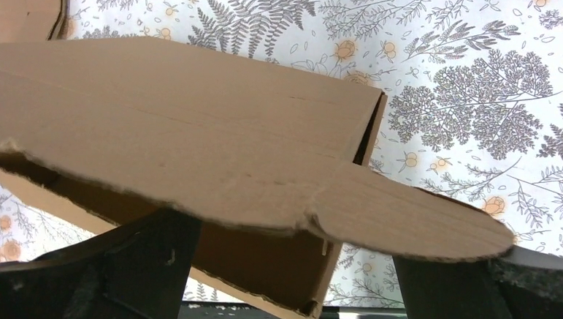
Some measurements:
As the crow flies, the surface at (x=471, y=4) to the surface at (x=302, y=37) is 170 mm.
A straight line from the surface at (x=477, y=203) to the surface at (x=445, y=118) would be 93 mm long.
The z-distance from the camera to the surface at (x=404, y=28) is 317 mm.
